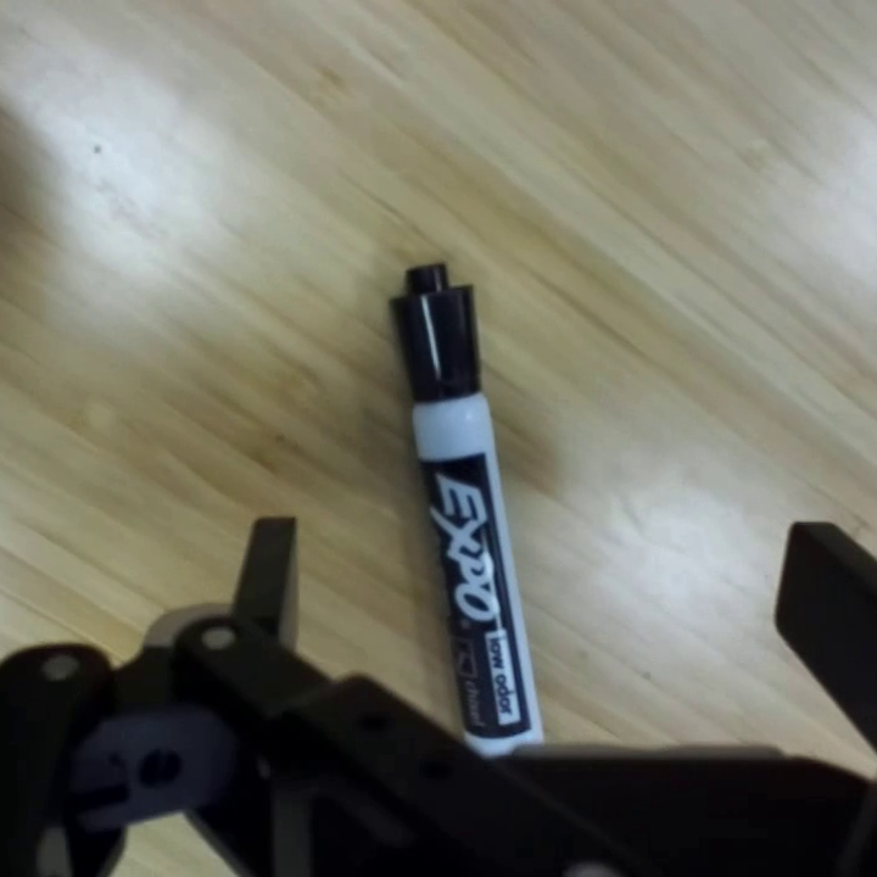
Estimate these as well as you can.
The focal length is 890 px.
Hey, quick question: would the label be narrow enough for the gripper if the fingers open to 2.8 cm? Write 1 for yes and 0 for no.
1

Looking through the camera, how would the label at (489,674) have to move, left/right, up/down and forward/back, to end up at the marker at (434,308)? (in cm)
Left: 1.2 cm, then up: 7.6 cm, then back: 1.0 cm.

